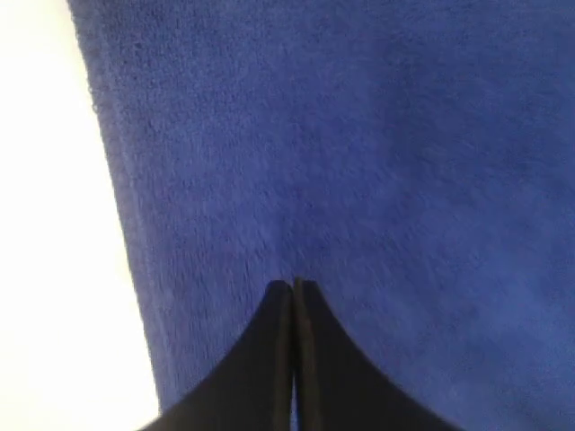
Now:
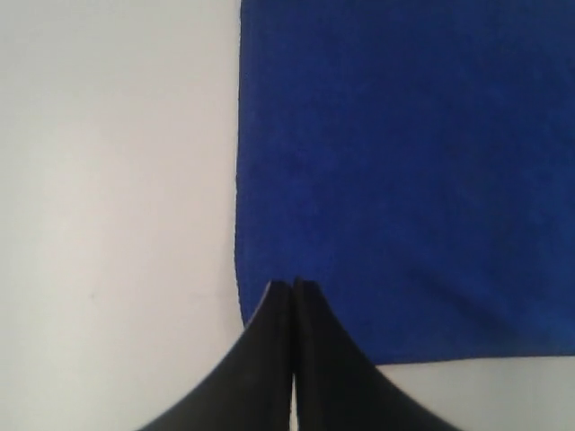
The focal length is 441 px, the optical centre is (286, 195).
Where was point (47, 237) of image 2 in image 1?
out of view
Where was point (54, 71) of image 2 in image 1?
out of view
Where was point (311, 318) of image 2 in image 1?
on the gripper
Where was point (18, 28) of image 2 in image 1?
out of view
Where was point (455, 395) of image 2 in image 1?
out of view
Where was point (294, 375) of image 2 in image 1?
on the gripper
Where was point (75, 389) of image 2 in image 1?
out of view
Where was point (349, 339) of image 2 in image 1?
on the gripper
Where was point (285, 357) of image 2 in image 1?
on the gripper
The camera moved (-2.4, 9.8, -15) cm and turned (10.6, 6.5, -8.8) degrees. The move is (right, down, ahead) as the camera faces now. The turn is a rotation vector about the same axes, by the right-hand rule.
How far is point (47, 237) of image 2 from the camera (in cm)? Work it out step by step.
Same point in image 1: out of view, so can't triangulate
Depth by eye ≈ 26.0 cm
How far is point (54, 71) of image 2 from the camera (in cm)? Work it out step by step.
Same point in image 1: out of view, so can't triangulate
Depth by eye ≈ 26.6 cm
